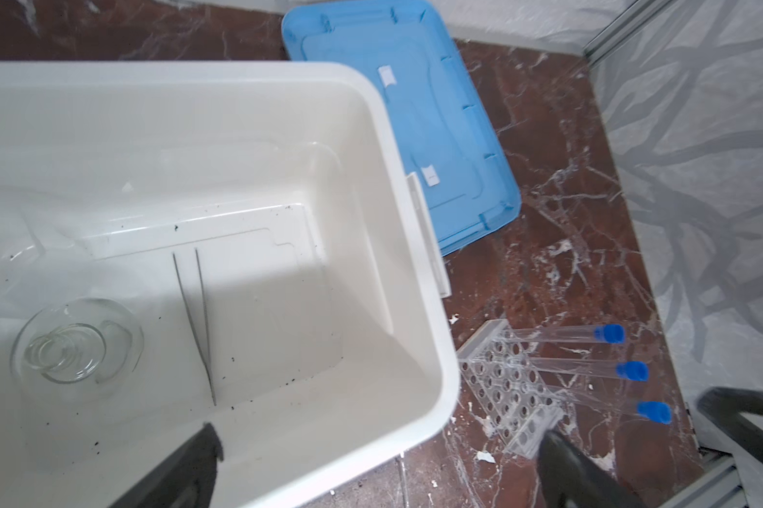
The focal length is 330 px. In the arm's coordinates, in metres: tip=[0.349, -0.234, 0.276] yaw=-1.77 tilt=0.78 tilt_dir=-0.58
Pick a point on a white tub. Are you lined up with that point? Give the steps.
White tub: pixel (82, 169)
Where the gripper would land if it went straight down: (283, 381)
Error right in the image ≈ -0.149 m
Error up in the image ≈ 0.139 m
Image right, in the arm's axes = (cos(yaw), sin(yaw)) = (cos(-1.77), sin(-1.77)) = (-0.198, -0.980)
Image up, in the arm's axes = (-sin(yaw), cos(yaw)) = (0.980, -0.198)
Move = error right × image right + error up × image up = -0.149 × (-0.198, -0.980) + 0.139 × (0.980, -0.198) = (0.166, 0.118) m
Target = tip + move = (0.349, -0.234) + (0.166, 0.118) = (0.515, -0.116) m
Length of the move = √(0.166² + 0.118²) = 0.204 m
Lined up (within 0.02 m)? 0.204 ≥ 0.02, so no
